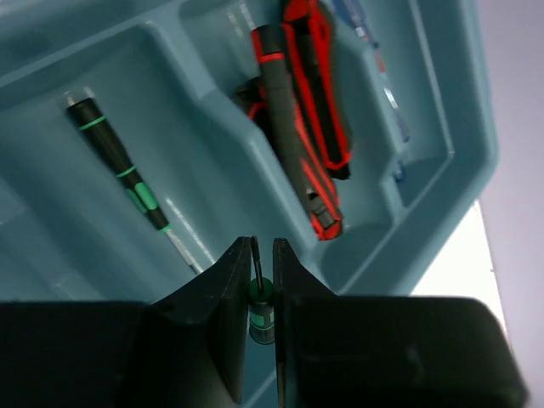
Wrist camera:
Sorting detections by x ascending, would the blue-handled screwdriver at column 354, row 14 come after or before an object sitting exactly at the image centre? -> after
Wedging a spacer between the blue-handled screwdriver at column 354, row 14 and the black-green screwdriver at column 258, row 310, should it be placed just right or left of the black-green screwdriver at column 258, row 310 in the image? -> right
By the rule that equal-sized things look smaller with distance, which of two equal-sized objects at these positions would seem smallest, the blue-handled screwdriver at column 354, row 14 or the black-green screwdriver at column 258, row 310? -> the blue-handled screwdriver
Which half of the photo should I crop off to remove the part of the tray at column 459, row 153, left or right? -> right
